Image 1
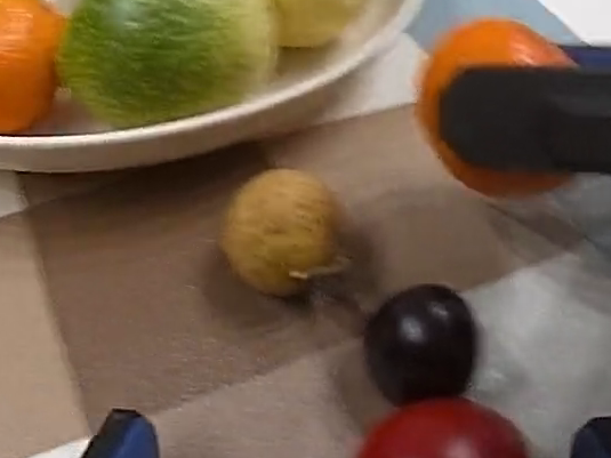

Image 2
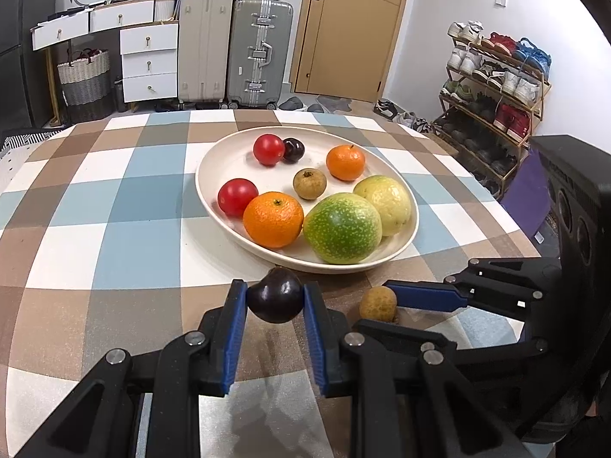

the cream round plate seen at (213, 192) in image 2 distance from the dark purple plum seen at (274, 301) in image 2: 7 inches
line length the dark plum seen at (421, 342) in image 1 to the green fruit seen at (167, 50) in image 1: 4 inches
